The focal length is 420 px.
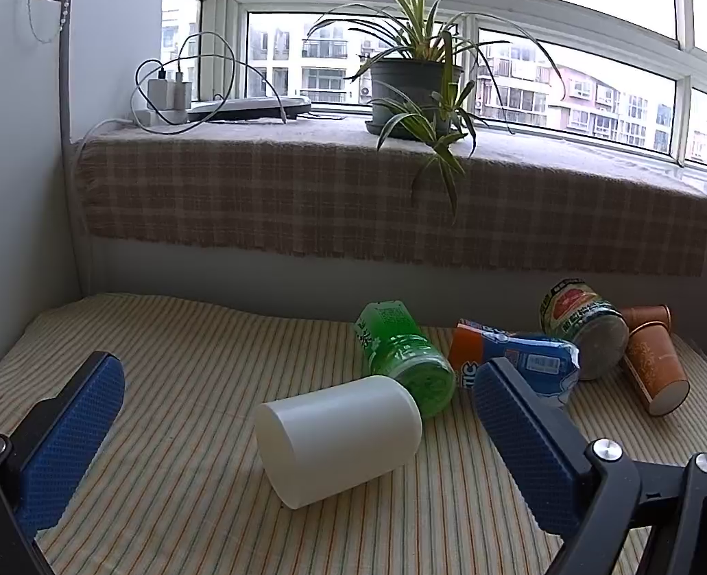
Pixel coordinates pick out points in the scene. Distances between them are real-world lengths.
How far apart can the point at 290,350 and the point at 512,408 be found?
1.129 ft

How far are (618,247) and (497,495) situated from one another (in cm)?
39.0

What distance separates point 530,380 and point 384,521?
172mm

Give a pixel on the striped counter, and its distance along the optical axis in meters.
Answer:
[171,546], 0.206 meters

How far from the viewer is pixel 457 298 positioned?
0.518 metres

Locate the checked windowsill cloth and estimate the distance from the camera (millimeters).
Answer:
[295, 203], 468 millimeters

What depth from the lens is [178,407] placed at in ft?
1.046

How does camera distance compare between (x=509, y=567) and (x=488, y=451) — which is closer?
(x=509, y=567)

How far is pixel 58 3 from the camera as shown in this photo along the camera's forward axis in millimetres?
337

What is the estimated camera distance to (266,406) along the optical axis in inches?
9.73

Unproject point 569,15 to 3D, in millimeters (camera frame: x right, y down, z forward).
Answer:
(702, -791, 975)

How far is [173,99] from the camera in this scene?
60.1 centimetres

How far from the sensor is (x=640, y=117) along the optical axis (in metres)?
1.138

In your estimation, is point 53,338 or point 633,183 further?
point 633,183

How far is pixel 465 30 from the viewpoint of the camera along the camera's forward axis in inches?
40.23

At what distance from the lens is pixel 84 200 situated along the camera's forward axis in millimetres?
459

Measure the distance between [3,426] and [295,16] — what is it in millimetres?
1213

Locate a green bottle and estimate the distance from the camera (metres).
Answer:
(404, 355), 0.324 metres

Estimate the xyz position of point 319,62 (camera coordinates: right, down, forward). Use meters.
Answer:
(-0.085, -0.655, 1.113)

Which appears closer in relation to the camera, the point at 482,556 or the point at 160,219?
the point at 482,556
